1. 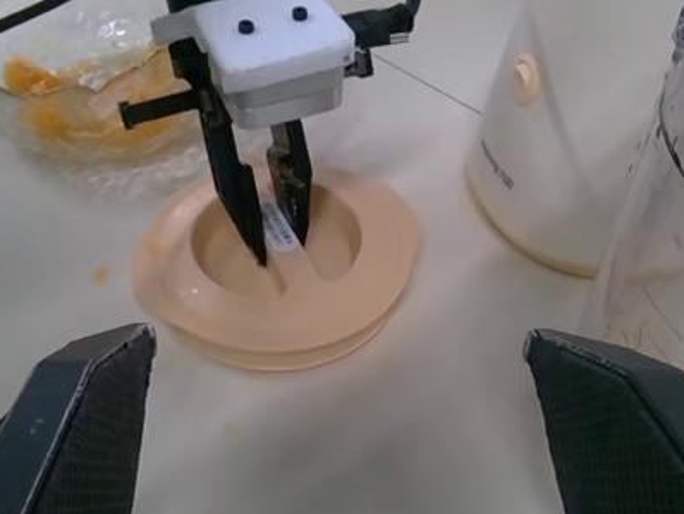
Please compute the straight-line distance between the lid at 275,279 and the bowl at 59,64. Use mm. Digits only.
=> 249
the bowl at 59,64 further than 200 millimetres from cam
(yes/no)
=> Yes.
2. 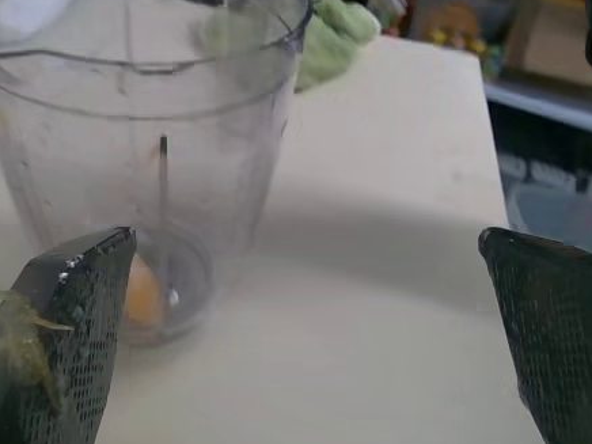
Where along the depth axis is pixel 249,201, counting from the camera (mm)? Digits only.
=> 232
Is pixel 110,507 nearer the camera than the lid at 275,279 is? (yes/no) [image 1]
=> Yes.
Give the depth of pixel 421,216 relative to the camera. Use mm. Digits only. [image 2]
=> 405
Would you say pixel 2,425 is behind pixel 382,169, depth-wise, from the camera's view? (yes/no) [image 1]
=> No.
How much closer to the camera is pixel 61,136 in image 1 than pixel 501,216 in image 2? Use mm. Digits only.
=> 61
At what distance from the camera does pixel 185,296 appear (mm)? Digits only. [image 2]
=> 256
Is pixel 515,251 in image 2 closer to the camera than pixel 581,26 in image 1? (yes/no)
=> Yes.
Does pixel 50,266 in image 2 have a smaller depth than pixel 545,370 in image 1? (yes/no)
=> Yes.
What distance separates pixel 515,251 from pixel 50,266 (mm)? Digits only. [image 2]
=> 73
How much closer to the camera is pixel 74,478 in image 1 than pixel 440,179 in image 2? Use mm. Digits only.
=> 381
